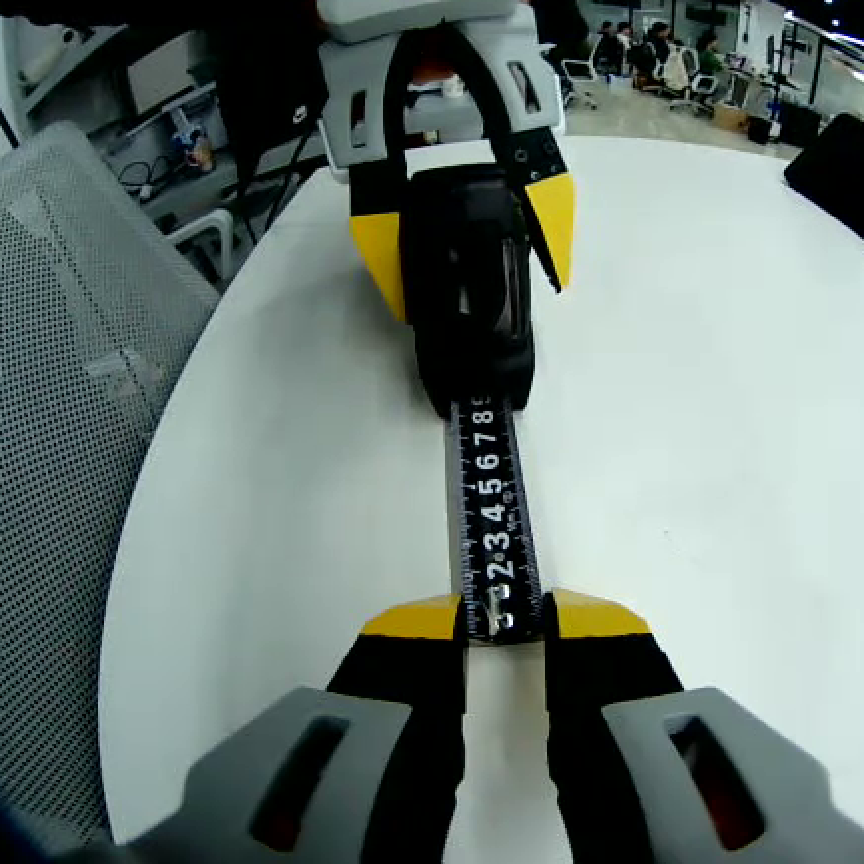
Prompt: Judging by the image, how wide do you think the tape measure @ [501, 589] is? Answer in inches. Leave out the unit.
Response: 0.9

Prompt: Work out how far the tape measure @ [501, 589] is from the camera's viewpoint. Answer in inches. Leave out the unit.
Response: 4.6

